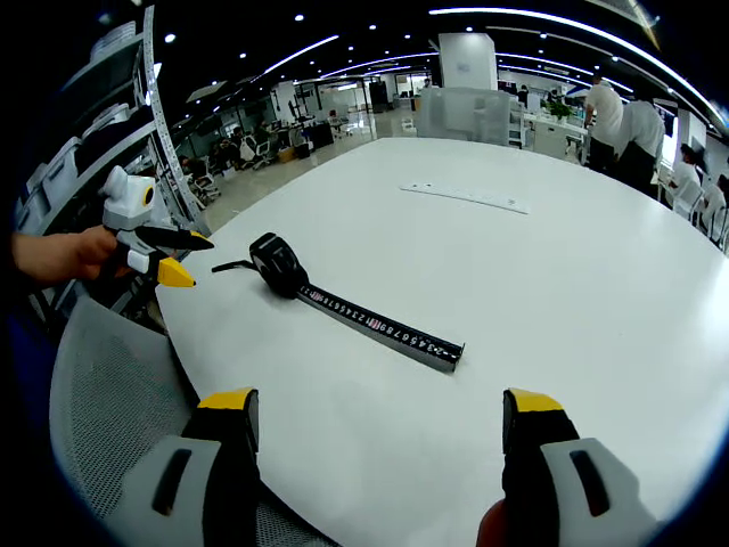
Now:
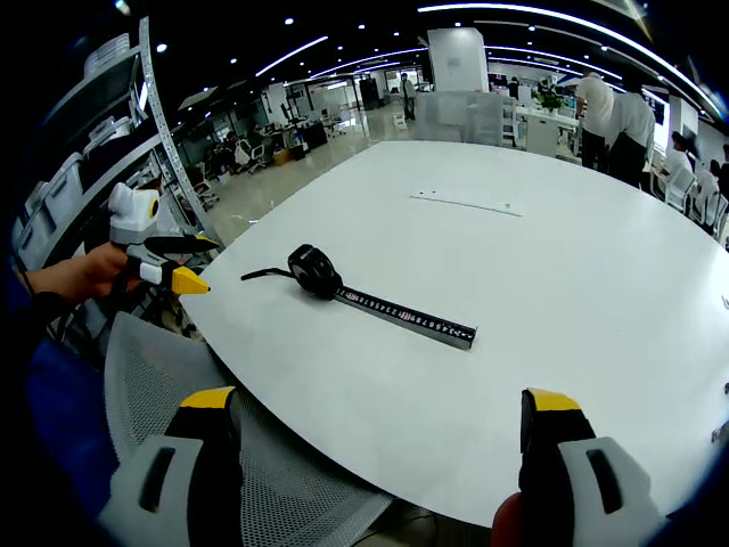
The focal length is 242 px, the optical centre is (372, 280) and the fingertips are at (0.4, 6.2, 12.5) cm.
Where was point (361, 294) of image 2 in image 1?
[326, 294]
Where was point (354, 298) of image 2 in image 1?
[319, 298]
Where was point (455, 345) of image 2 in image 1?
[435, 366]
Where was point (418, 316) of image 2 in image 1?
[390, 325]
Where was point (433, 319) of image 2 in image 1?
[408, 330]
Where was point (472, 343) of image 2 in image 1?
[456, 365]
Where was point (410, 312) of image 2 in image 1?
[380, 320]
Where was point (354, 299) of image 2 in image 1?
[319, 299]
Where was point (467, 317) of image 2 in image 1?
[454, 330]
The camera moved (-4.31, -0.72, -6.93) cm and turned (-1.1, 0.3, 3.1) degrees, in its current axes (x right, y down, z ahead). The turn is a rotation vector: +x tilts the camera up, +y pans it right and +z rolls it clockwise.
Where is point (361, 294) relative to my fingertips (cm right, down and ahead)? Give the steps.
In image 1: (326, 294)
Lens distortion: small
Corrected for the turn = (326, 294) rotated by (1.1, -0.3, -3.1) degrees = (325, 292)
Shift in x = 325 - 361 = -36 px
Pixels from centre = 325 - 372 = -47 px
Depth = (focal length * move right - pixels from centre * move ahead) / shift = (242 * (-4.31) - (-47) * (-6.93)) / (-36) = (-1043.02 - 325.71) / (-36) = -1368.73 / (-36) = 38.0 cm
Right of the camera = (x - centre x) * depth / focal length = (361 - 372) * 38.0 / 242 = -1.7 cm
Down from the camera = (y - centre y) * depth / focal length = (294 - 280) * 38.0 / 242 = 2.2 cm
From the fingertips = (right, down, depth) - fingertips = (-1.7, 2.2, 38.0) - (0.4, 6.2, 12.5) = (-2.1, -4.0, 25.5) cm
Between the fingers? no
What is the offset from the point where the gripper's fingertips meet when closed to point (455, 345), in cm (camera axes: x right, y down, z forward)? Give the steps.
In image 1: (435, 366)
Lens distortion: too large to triangulate
Estimated depth ~ 30.2 cm
Right of the camera ~ 11.1 cm
Down from the camera ~ 8.7 cm
From the fingertips = (right, down, depth) - fingertips = (11.1, 8.7, 30.2) - (0.4, 6.2, 12.5) = (10.7, 2.5, 17.7) cm
Between the fingers? no
